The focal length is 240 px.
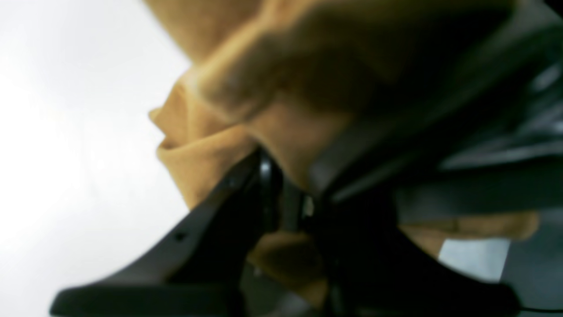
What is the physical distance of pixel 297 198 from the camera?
3.85 inches

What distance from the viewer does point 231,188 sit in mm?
85

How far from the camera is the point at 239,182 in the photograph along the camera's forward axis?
88mm
